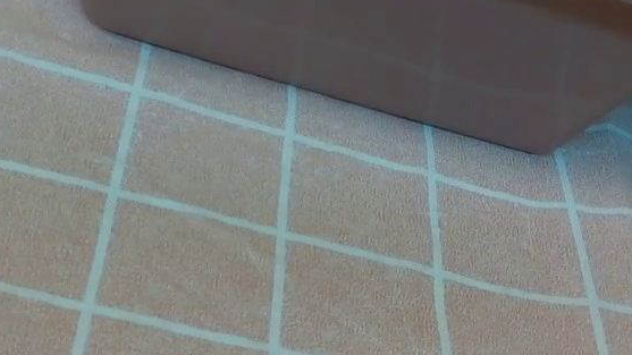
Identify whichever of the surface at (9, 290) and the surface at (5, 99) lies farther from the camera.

The surface at (5, 99)

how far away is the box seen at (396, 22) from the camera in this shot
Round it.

29 cm

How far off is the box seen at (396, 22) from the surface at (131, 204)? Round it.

9 cm

